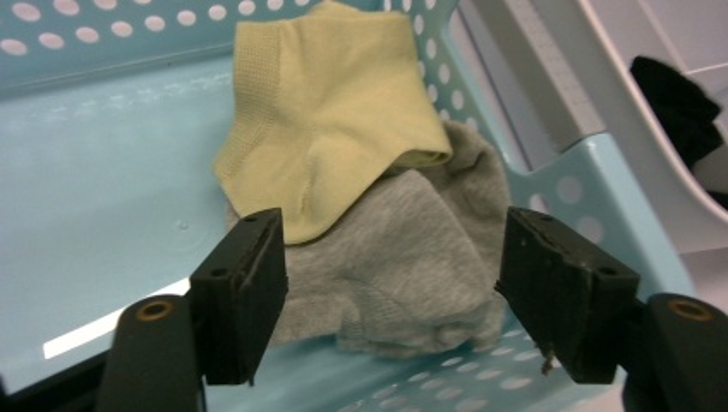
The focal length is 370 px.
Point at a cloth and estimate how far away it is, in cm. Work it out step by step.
Location: (337, 121)
Opposite edges: (222, 148), (422, 84)
Size in pixels = √((422 − 222)² + (148 − 84)²) = 210 px
Actual size ≈ 9.3 cm
Depth = focal length × actual size / size in pixels = 370 × 9.3 / 210 = 16.4 cm
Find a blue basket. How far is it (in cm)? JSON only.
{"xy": [117, 84], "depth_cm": 18.8}
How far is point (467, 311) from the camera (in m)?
0.136
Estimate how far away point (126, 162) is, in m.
0.177
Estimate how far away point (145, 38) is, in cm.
18.3
